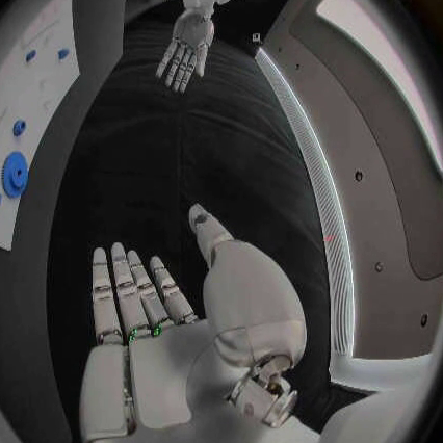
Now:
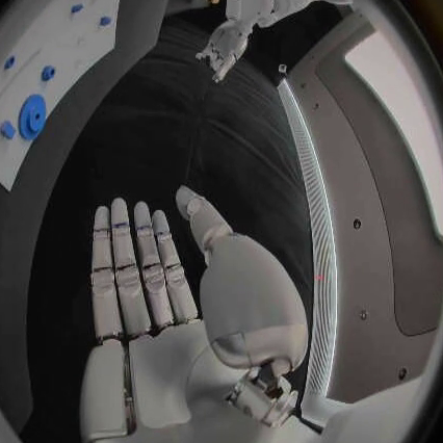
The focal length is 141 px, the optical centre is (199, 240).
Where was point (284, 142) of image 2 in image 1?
[271, 111]
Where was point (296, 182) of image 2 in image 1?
[291, 148]
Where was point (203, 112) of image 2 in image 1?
[183, 105]
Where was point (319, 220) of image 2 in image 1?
[320, 180]
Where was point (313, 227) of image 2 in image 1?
[315, 188]
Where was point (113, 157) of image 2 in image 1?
[104, 178]
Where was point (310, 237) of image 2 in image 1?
[314, 200]
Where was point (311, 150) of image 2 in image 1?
[300, 111]
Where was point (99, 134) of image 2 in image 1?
[85, 160]
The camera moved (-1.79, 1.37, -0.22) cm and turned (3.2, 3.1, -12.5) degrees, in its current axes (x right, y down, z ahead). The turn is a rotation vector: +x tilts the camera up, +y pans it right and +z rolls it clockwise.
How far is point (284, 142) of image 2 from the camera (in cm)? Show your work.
Same point in image 1: (271, 111)
Lens distortion: too large to triangulate
Depth ≈ 116.6 cm
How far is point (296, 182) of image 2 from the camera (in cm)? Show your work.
Same point in image 1: (291, 148)
Lens distortion: too large to triangulate
Depth ≈ 112.4 cm
